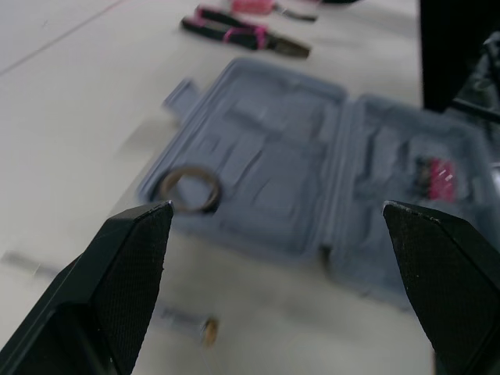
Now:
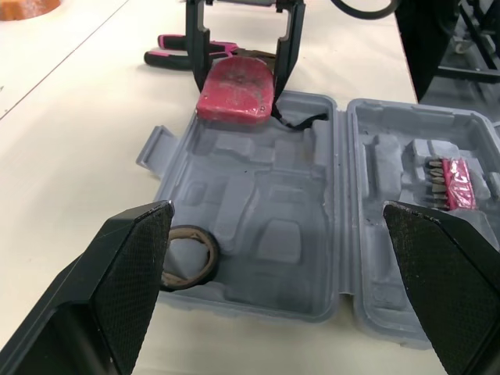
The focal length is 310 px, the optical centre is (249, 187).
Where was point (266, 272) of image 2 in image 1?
[259, 217]
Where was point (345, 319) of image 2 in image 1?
[320, 267]
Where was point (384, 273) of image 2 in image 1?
[363, 238]
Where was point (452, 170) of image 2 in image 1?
[439, 169]
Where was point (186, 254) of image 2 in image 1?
[193, 188]
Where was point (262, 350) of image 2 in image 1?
[244, 276]
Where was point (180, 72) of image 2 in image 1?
[212, 39]
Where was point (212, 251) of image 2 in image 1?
[216, 190]
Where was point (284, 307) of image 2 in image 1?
[270, 246]
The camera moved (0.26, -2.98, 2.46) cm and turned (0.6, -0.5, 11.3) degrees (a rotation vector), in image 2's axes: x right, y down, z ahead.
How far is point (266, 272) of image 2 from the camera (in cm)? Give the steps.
Same point in image 1: (259, 217)
Lens distortion: small
Corrected for the turn = (259, 217) rotated by (-0.6, 0.5, -11.3) degrees = (268, 217)
Disparity in y = 217 - 272 = -55 px
Pixels from centre = 217 - 187 = 30 px
Depth = (focal length × move down - pixels from centre × move ahead) / disparity = (310 × (-2.98) - 30 × 2.46) / (-55) = (-923.8 - 73.8) / (-55) = -997.6 / (-55) = 18.1 cm
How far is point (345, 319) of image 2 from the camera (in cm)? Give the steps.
Same point in image 1: (320, 267)
Lens distortion: small
Corrected for the turn = (320, 267) rotated by (-0.6, 0.5, -11.3) degrees = (338, 255)
Disparity in y = 255 - 319 = -64 px
Pixels from centre = 255 - 187 = 68 px
Depth = (focal length × move down - pixels from centre × move ahead) / disparity = (310 × (-2.98) - 68 × 2.46) / (-64) = (-923.8 - 167.28) / (-64) = -1091.08 / (-64) = 17.0 cm
